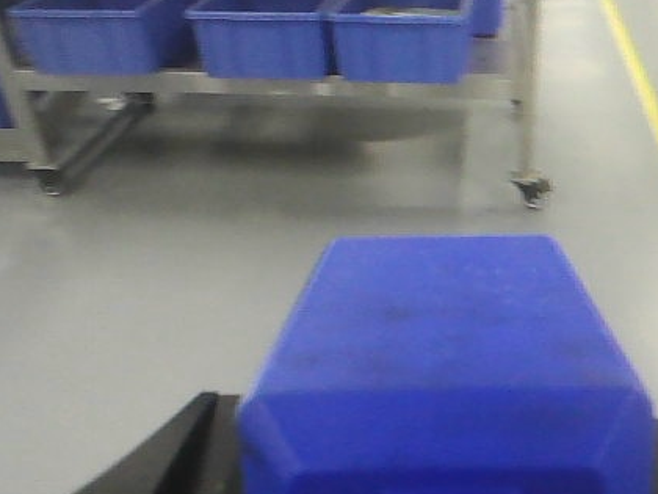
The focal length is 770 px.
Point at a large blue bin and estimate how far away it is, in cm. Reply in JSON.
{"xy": [445, 419], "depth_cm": 8.3}
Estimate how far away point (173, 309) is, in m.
1.866
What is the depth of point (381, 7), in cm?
231.0
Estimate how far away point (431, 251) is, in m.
0.151
